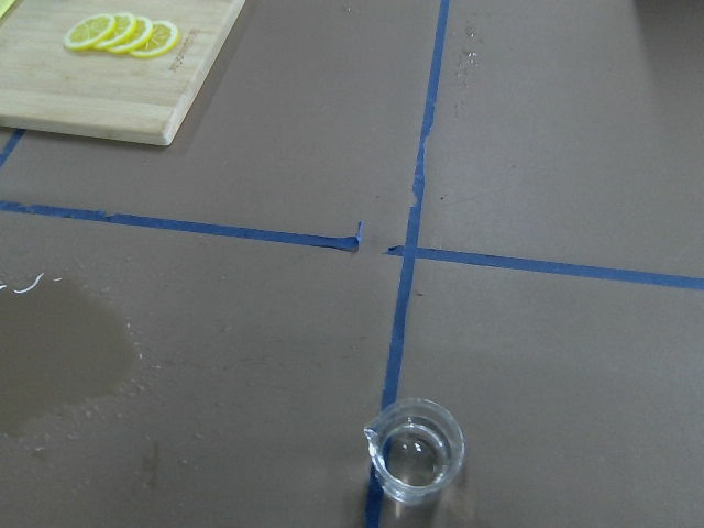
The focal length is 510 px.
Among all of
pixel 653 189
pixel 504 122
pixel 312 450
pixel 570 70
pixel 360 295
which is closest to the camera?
pixel 312 450

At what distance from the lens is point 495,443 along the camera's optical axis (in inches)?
12.98

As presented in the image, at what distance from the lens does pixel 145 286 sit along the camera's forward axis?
15.85 inches

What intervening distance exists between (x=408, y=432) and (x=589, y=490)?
0.115m

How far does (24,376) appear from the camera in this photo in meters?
0.367

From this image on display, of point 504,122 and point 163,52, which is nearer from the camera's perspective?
point 504,122

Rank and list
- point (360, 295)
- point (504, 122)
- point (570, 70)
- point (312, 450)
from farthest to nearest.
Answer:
1. point (570, 70)
2. point (504, 122)
3. point (360, 295)
4. point (312, 450)

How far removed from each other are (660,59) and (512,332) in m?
0.357

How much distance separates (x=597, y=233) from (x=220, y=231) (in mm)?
310

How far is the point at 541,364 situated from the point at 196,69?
1.393 feet

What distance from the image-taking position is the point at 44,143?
1.615 feet

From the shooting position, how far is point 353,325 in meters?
0.378

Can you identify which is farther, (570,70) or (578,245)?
(570,70)

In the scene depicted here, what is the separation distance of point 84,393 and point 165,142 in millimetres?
238

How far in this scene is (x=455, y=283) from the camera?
1.288ft

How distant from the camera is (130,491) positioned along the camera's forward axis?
0.324m

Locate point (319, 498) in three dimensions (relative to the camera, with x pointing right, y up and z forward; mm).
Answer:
(-21, -147, 317)

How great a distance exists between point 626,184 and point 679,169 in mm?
52

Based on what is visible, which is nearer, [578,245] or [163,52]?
[578,245]

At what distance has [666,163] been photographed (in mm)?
446

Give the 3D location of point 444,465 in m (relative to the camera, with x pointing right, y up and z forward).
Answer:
(0.057, -0.126, 0.316)

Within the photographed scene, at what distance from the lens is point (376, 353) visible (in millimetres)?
365

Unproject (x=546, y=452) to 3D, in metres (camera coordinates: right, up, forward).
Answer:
(0.124, -0.122, 0.326)
